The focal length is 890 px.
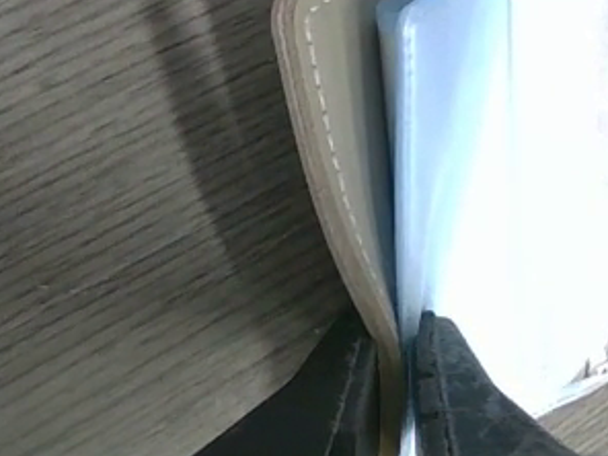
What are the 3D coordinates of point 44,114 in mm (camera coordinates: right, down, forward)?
(-33, -15, 120)

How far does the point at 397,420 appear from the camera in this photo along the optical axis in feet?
0.489

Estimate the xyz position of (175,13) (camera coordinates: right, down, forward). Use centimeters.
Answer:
(-1.7, -2.9, 12.1)

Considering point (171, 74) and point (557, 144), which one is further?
point (557, 144)

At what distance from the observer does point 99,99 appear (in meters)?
0.121

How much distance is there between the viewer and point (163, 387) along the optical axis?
144mm

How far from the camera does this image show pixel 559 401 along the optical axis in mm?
177

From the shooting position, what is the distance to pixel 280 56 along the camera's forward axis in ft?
0.423

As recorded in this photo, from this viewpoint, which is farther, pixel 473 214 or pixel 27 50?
pixel 473 214

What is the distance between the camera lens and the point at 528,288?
0.159m

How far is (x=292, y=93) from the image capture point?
0.131 m

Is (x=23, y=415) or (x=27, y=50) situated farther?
(x=23, y=415)

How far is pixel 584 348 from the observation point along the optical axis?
0.561ft

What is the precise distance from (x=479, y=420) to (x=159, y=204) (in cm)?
6.0

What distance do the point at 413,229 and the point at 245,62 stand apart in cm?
3.8

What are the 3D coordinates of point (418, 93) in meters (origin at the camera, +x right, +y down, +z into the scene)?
(0.017, -0.020, 0.132)

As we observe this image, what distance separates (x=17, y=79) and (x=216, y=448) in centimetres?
5.6

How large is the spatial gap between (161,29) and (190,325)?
0.152 ft

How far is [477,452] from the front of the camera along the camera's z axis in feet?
0.274

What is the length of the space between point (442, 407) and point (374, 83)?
0.058 metres

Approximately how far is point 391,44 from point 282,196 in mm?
29
